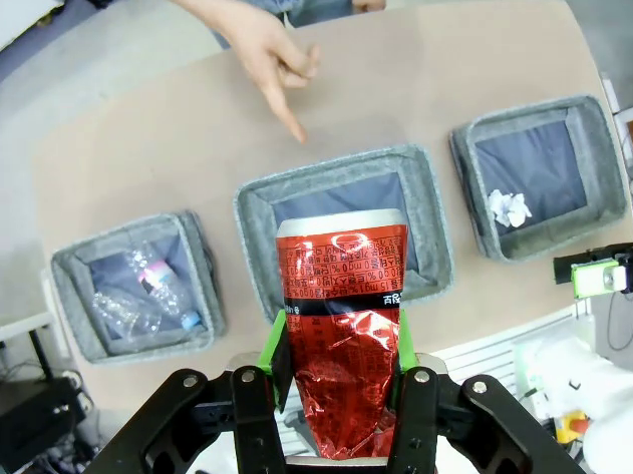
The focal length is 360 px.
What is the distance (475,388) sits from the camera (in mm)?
100

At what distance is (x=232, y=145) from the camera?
1.903 feet

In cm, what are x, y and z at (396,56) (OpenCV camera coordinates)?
(13.4, -30.4, 55.3)

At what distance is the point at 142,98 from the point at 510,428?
0.697 metres

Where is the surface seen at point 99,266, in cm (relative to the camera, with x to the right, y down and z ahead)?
(-40.8, 5.3, 60.2)

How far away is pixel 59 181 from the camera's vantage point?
607 millimetres

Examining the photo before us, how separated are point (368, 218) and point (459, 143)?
1.527ft

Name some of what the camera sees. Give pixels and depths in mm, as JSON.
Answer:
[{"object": "crumpled red metal can", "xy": [344, 327], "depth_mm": 117}]

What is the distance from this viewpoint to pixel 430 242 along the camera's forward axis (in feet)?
1.813

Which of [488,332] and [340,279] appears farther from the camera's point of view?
[488,332]

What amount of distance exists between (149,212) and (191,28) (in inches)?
51.22

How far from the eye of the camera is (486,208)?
474 millimetres

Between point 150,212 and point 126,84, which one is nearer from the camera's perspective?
point 150,212

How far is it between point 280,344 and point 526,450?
0.087m

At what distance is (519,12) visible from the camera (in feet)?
1.735

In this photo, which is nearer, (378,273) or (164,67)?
(378,273)

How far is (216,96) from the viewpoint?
57.6cm

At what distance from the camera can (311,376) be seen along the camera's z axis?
0.125m
